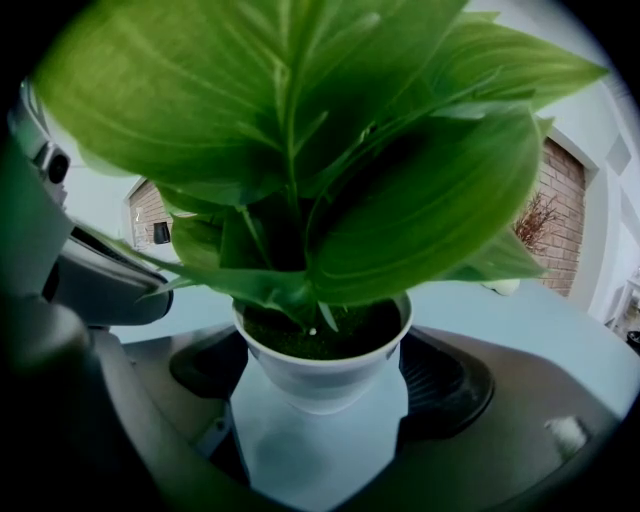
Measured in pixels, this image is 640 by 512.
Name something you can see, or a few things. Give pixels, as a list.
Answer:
- small white pot (320,375)

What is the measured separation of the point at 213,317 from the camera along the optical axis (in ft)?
0.589

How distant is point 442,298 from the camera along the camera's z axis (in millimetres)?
221

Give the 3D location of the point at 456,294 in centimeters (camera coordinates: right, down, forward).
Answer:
(25.6, 8.1, 22.7)

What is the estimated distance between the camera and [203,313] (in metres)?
0.185

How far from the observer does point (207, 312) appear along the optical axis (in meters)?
0.188

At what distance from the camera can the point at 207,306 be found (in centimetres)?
20.3

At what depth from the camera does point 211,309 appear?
0.645 feet

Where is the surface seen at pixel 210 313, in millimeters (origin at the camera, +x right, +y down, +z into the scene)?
(-167, 92, 187)

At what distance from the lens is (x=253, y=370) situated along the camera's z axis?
0.115 meters

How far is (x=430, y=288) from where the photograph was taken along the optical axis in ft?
0.855
